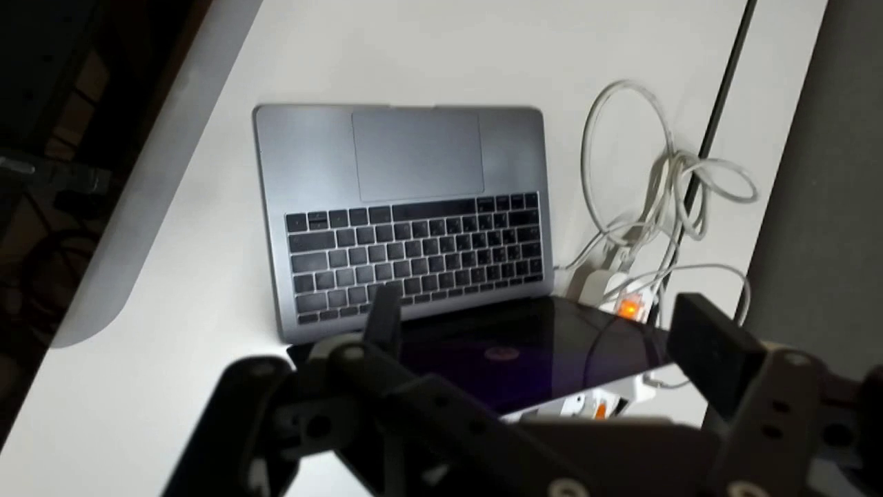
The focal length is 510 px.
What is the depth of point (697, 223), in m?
0.700
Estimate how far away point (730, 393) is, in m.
0.128
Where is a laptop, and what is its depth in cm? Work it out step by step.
Position in the image: (405, 190)
Opposite edges: (396, 107), (421, 316)
Apparent size = √((421 − 396)² + (316 − 107)²) = 210 px
Physical size ≈ 20.8 cm
Depth = focal length × physical size ÷ apparent size = 510 × 20.8 ÷ 210 = 50.5 cm
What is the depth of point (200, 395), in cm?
43.2
